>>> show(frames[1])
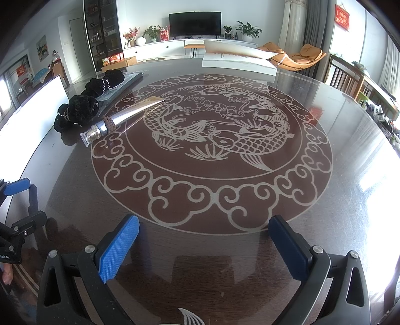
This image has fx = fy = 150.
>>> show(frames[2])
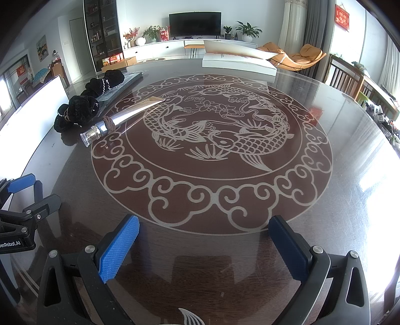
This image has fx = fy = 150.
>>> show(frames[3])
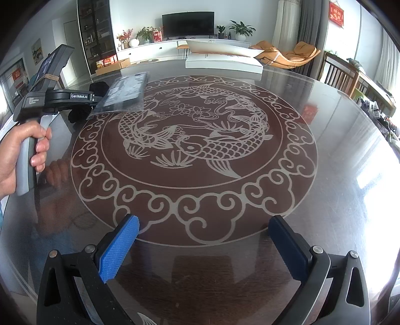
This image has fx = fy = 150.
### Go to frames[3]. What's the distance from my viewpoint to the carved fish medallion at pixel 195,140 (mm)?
172 mm

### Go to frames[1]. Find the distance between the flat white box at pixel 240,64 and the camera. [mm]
332 mm

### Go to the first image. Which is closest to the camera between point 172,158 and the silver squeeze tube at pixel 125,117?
point 172,158

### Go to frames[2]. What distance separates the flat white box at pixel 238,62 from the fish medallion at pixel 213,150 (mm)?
328 mm

